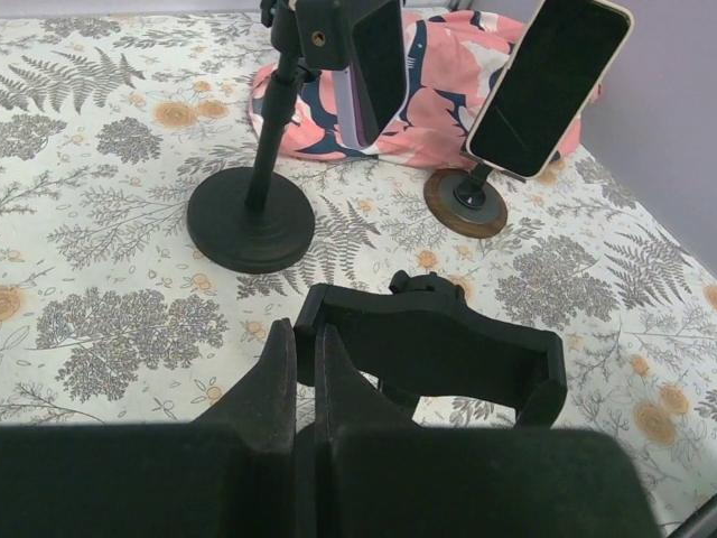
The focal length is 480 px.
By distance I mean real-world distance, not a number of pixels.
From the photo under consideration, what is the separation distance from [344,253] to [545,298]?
7.99 inches

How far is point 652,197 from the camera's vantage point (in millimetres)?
688

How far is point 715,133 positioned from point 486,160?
349 millimetres

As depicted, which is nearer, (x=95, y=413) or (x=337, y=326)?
(x=337, y=326)

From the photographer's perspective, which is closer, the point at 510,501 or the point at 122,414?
the point at 510,501

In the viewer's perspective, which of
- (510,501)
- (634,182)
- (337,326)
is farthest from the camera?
(634,182)

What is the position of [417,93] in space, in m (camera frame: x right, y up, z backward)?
(0.066, 0.199, -0.556)

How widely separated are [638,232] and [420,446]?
64.6cm

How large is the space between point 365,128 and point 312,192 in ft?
0.618

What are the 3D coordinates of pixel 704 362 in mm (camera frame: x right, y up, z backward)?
(339, -92, -498)

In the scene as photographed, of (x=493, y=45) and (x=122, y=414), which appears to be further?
(x=493, y=45)

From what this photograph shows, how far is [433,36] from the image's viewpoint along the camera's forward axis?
1.796 ft

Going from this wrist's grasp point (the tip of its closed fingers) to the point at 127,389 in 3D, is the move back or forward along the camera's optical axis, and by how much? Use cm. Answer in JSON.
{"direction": "forward", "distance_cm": 16.4}

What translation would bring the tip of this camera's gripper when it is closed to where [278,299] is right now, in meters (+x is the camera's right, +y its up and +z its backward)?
(-0.051, -0.005, -0.241)

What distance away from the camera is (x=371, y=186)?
0.499 meters

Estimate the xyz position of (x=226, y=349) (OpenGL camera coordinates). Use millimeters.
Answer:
(-99, -60, -351)

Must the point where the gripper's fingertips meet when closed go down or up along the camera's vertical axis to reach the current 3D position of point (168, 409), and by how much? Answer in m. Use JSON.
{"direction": "down", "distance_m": 0.075}

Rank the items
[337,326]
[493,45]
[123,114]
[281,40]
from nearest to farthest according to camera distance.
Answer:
1. [337,326]
2. [281,40]
3. [123,114]
4. [493,45]

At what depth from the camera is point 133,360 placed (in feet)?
1.065

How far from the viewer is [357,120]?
28.2 cm

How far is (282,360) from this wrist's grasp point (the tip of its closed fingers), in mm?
39

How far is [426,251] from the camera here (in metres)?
0.471

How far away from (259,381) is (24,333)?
30.1 cm

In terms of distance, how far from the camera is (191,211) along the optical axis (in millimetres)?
398

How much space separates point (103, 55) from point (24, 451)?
0.580m

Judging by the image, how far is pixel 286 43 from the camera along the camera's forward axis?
27.6 cm

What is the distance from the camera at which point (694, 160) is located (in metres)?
0.639
